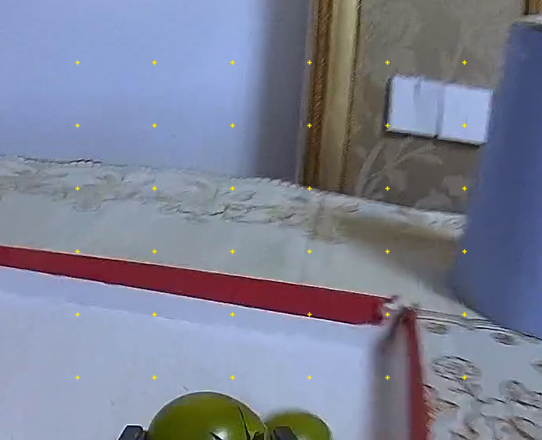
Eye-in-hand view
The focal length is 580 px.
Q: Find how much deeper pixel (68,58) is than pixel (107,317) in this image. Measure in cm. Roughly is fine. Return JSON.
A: {"estimate_cm": 60}
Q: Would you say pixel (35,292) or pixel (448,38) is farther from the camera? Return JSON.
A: {"estimate": "pixel (448,38)"}
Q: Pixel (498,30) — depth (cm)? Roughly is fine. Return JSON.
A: {"estimate_cm": 86}
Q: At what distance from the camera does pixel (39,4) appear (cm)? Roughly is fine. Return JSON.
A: {"estimate_cm": 92}
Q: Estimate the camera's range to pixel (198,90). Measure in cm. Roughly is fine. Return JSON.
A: {"estimate_cm": 97}
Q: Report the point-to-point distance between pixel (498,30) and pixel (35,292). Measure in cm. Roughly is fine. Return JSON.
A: {"estimate_cm": 81}
